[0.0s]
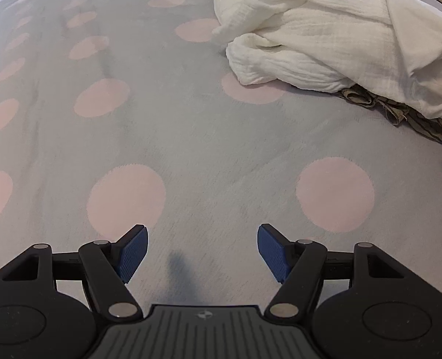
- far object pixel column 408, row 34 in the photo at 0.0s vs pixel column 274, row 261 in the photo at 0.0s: Pixel column 408, row 34 in the photo at 0.0s.
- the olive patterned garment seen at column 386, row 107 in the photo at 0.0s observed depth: 254 mm.
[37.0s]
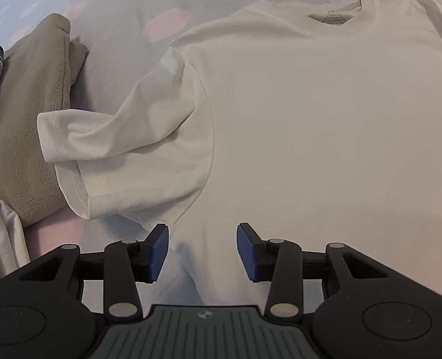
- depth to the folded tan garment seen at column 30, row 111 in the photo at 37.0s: 218 mm.
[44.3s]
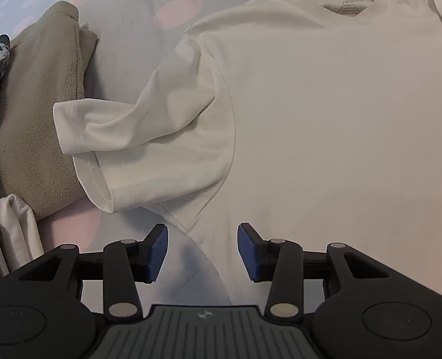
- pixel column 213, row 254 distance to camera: 208 mm.
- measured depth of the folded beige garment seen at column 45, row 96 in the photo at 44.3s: 215 mm.
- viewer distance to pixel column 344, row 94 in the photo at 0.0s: 275 mm.
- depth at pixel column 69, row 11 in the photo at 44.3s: 295 mm.
